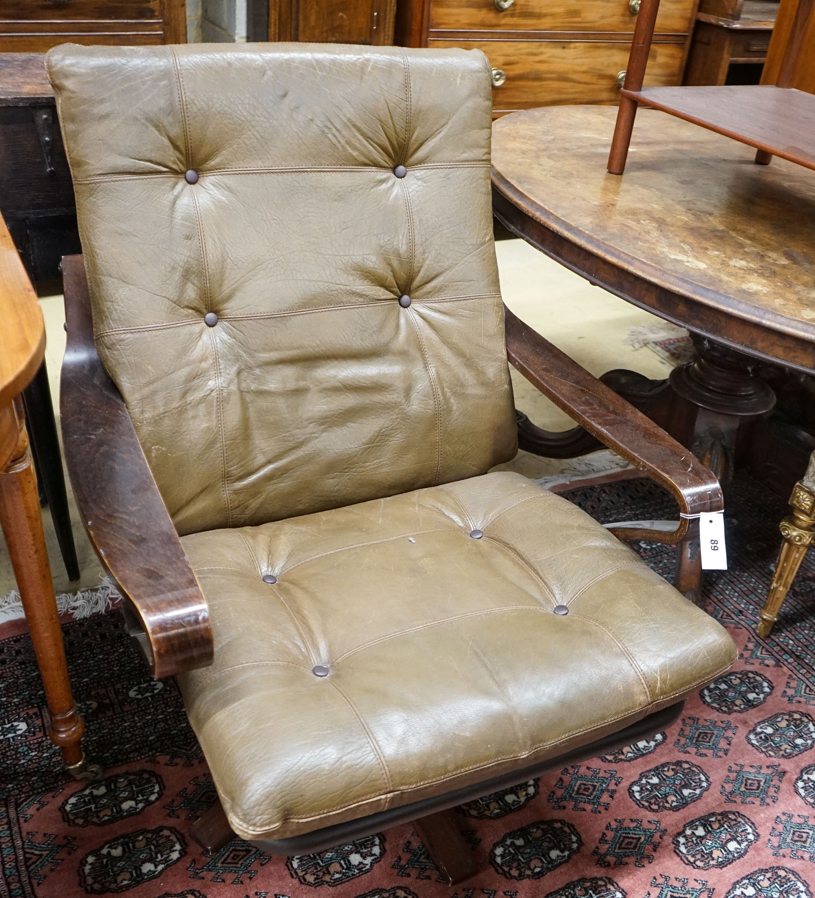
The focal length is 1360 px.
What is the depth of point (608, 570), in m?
1.554
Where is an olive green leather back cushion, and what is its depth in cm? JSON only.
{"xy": [292, 267], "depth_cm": 162.5}
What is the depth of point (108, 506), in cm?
138.7
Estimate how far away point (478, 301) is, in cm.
173.1
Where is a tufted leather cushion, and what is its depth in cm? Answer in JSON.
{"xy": [426, 647], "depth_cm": 142.9}
